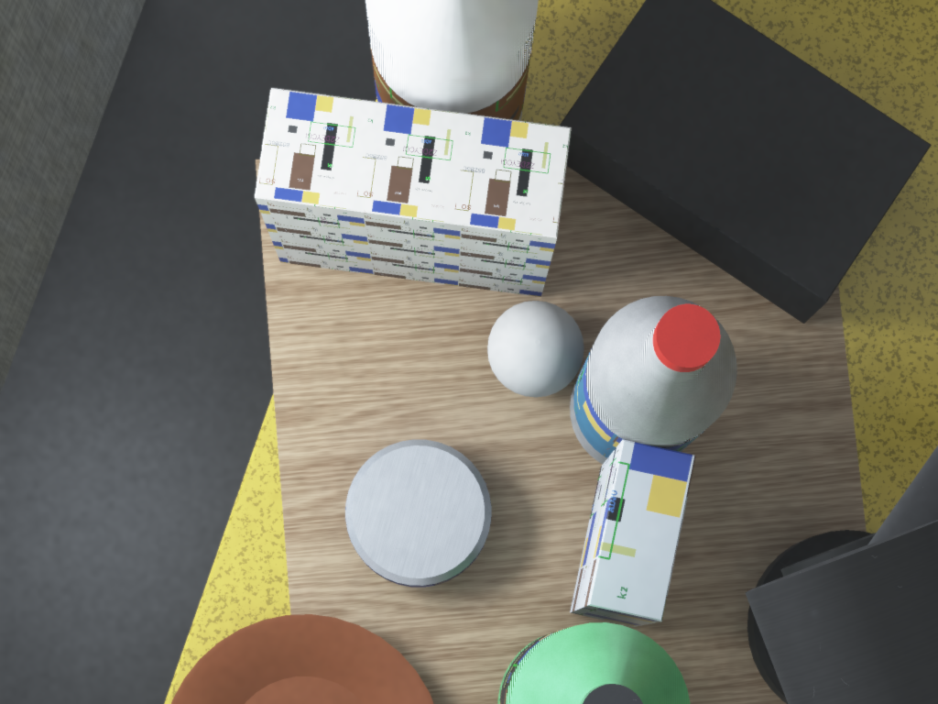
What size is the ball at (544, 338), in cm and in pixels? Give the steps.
Real span ~ 5.6 cm
Endpoints: (501, 382), (569, 314)
Span in the image = sqrt((569 - 501)**2 + (382 - 314)**2) = 96 px
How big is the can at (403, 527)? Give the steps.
Real span ~ 8.5 cm
Endpoints: (366, 565), (470, 461)
Span in the image = sqrt((470 - 366)**2 + (565 - 461)**2) = 147 px
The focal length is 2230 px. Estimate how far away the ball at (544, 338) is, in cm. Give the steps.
Distance from the camera = focal length * real span / span in the image = 2230 * 5.6 / 96 = 130.1 cm
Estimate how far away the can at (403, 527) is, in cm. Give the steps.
Distance from the camera = focal length * real span / span in the image = 2230 * 8.5 / 147 = 128.9 cm
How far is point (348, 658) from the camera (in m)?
1.301
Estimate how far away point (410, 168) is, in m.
1.161
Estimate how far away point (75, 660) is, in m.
2.021
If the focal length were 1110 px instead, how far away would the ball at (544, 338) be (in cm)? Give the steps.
Distance from the camera = focal length * real span / span in the image = 1110 * 5.6 / 96 = 64.8 cm
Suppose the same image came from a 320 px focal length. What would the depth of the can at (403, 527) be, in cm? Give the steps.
Distance from the camera = focal length * real span / span in the image = 320 * 8.5 / 147 = 18.5 cm
